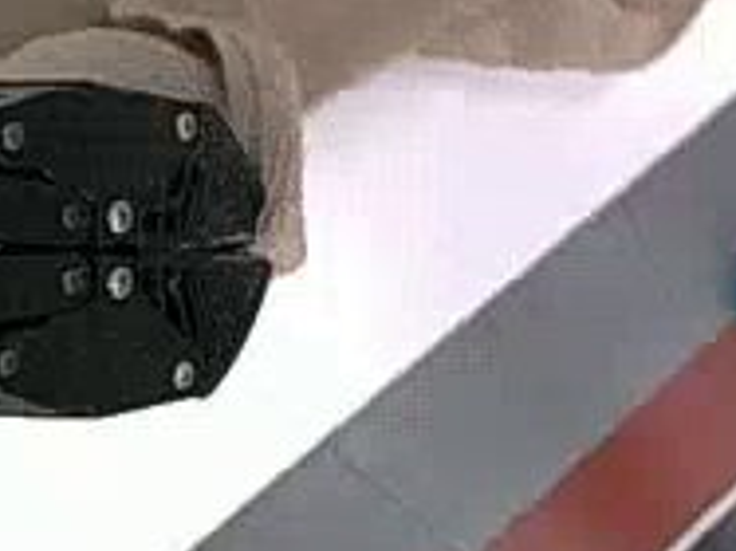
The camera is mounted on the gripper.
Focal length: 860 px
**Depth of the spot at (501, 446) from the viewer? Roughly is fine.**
7 feet

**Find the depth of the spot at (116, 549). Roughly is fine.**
2 feet

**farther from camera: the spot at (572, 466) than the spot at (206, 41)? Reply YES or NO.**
YES

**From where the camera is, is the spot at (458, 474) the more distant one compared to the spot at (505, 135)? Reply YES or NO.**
YES

